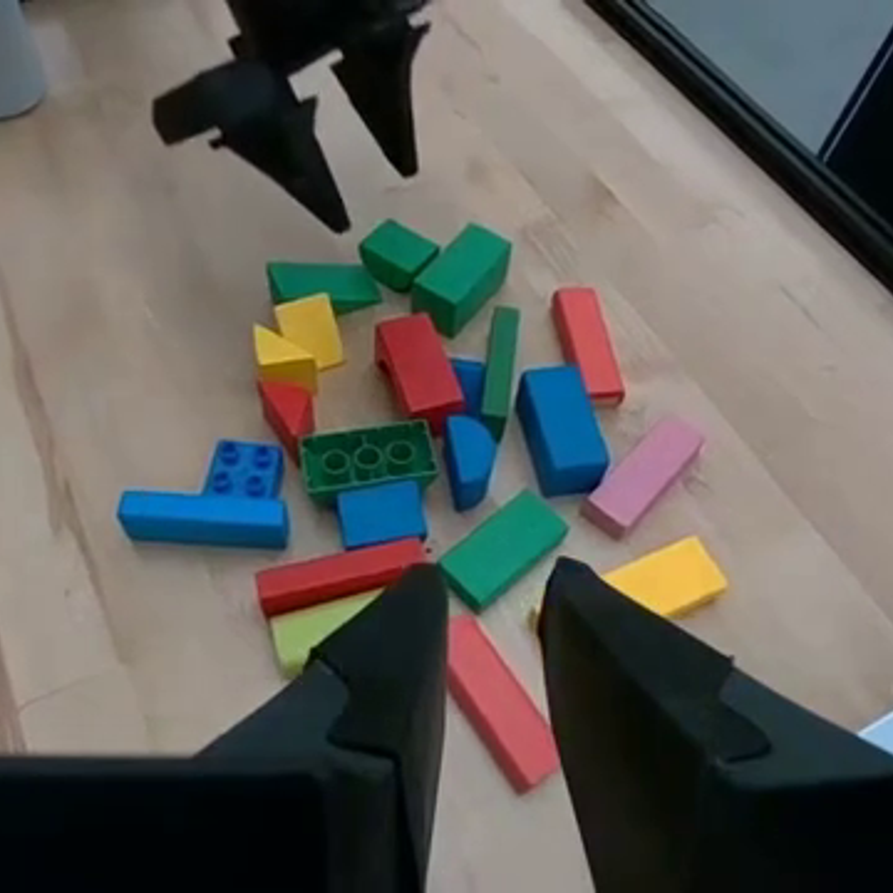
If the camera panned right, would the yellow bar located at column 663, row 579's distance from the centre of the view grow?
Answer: no
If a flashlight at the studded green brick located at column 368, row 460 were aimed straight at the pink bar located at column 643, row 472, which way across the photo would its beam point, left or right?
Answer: right
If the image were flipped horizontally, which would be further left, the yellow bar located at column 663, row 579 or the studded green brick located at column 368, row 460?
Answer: the yellow bar
